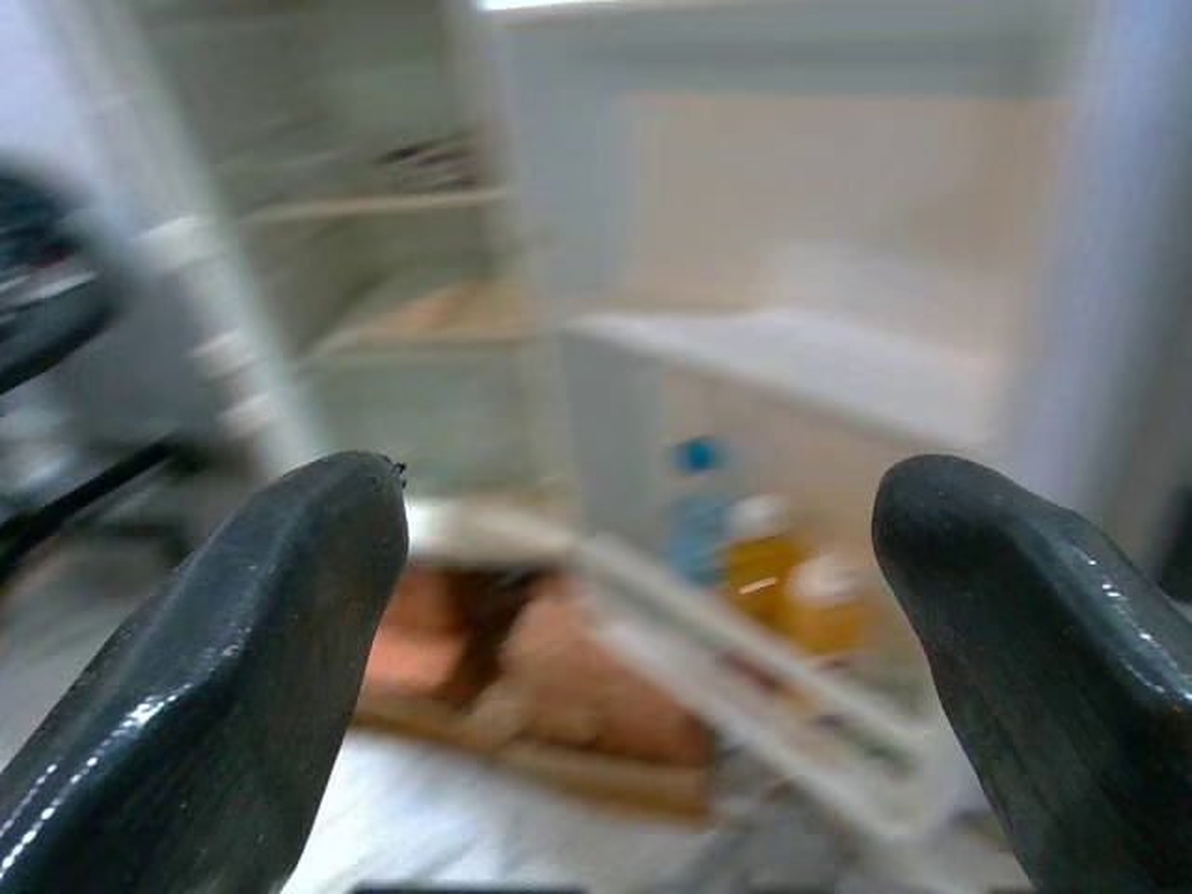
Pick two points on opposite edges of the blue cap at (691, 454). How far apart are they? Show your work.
Physical size ≈ 3.7 cm
Edge pixels: (675, 454), (721, 454)
Apparent size = 721 - 675 = 46 px
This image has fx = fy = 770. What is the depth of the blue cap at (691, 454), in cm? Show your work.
Distance from the camera = focal length × physical size / apparent size = 770 × 3.7 / 46 = 61.9 cm
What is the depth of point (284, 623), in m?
0.066
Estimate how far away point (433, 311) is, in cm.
90.9
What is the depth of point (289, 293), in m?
0.890
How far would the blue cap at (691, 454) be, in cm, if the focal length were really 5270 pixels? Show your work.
Distance from the camera = focal length × physical size / apparent size = 5270 × 3.7 / 46 = 423.9 cm
